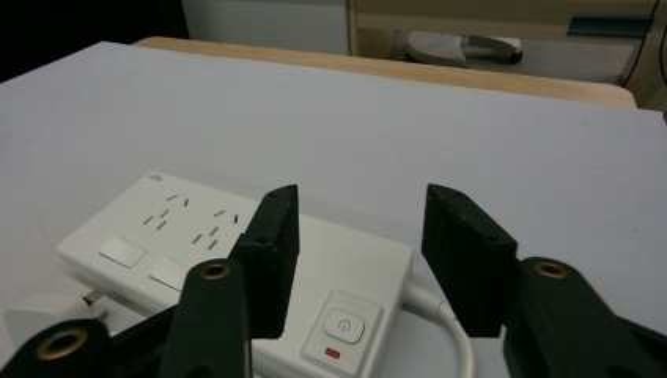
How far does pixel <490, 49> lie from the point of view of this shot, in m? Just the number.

1.645

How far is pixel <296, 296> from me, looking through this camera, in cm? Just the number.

17.8

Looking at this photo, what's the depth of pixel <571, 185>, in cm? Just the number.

25.5

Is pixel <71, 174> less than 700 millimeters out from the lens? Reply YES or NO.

YES

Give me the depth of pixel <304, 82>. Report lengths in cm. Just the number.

42.0

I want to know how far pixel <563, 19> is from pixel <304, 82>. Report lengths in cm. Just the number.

112.0

